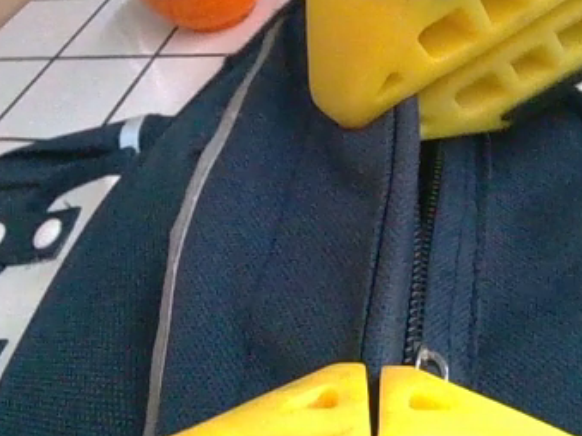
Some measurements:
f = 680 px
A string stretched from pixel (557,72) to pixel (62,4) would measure 60.8 cm.
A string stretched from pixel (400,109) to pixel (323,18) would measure 2.3 cm.
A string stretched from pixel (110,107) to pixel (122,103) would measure 0.9 cm.
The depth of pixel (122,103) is 50.6 cm.
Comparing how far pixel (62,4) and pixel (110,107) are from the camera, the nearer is pixel (110,107).
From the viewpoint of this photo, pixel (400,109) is 13.2 cm away.
